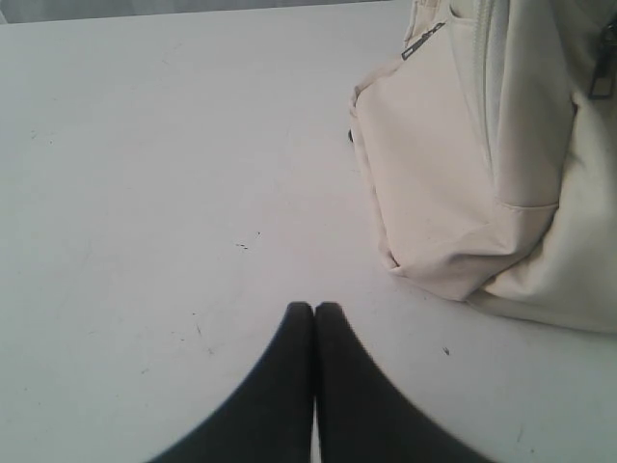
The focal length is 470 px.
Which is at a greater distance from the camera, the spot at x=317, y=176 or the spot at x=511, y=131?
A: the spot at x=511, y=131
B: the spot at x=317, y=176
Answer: B: the spot at x=317, y=176
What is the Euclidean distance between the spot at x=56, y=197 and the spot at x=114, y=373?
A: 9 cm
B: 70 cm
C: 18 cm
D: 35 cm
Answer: C: 18 cm
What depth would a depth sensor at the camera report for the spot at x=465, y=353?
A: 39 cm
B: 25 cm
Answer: B: 25 cm
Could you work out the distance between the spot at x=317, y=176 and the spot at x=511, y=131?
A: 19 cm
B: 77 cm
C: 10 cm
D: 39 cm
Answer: A: 19 cm
